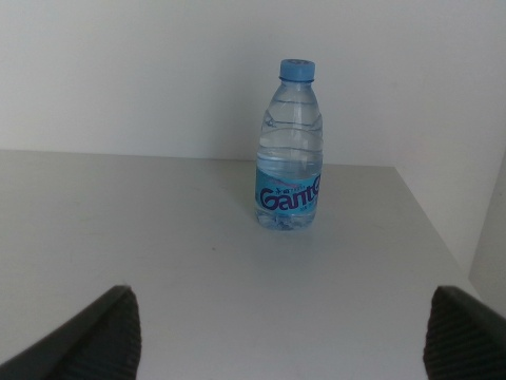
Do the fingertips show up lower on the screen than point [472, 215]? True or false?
True
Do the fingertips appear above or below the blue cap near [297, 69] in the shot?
Below
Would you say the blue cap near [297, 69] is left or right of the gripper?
right
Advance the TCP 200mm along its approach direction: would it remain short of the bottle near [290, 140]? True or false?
True
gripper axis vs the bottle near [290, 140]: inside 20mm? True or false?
False
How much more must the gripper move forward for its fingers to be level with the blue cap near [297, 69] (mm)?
369
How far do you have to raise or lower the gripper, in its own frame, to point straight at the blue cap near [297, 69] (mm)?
up by 20
